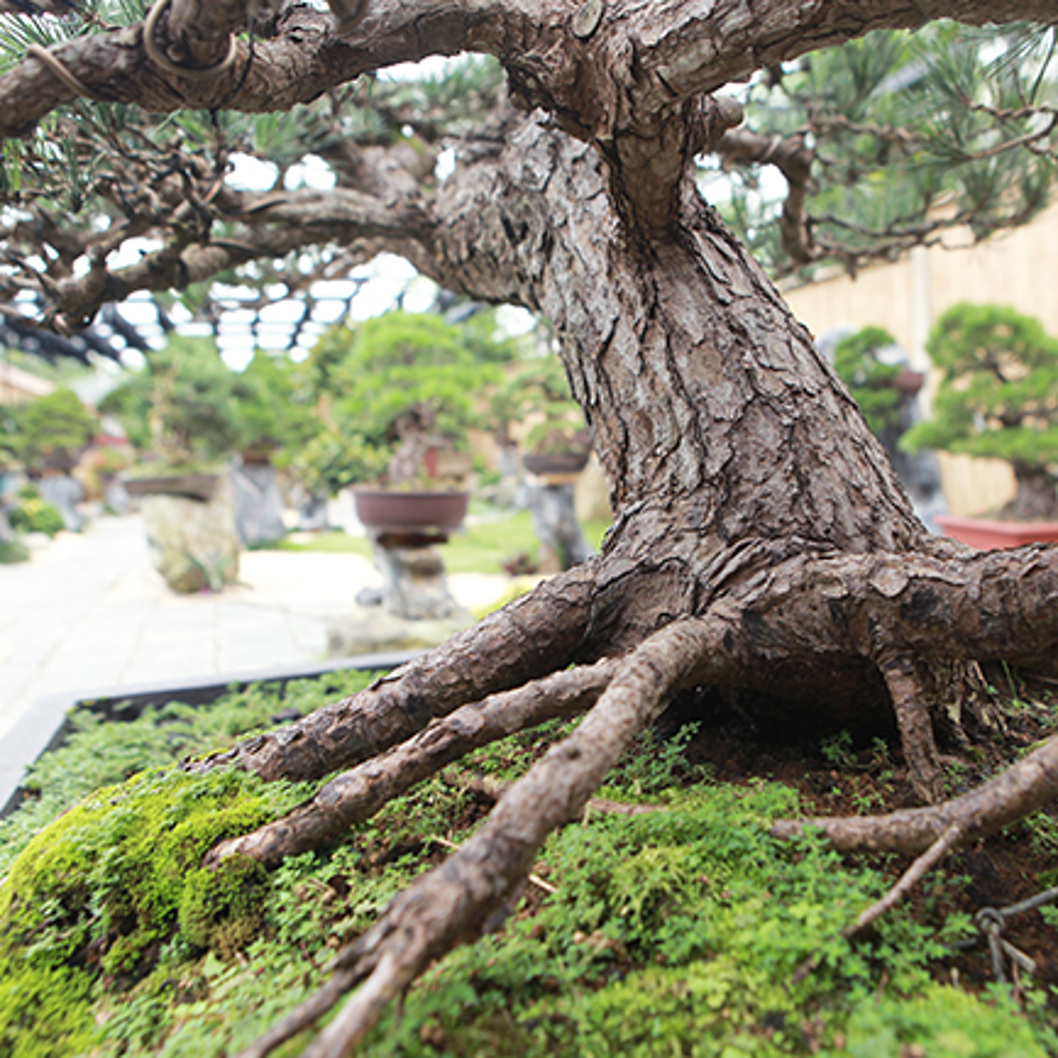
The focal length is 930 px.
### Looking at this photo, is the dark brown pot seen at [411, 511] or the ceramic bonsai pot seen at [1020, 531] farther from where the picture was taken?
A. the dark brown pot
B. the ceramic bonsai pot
A

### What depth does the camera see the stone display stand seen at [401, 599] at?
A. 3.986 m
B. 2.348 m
A

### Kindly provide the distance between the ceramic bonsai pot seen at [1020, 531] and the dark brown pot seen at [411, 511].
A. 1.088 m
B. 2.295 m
B

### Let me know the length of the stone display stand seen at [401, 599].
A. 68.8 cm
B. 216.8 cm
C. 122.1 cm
A

